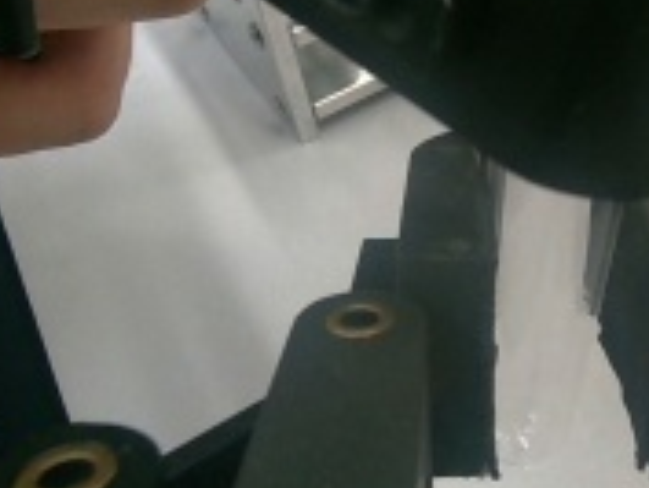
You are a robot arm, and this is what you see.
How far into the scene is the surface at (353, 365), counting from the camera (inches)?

2.7 inches

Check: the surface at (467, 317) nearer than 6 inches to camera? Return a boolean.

true

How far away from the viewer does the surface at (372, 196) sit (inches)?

9.9 inches

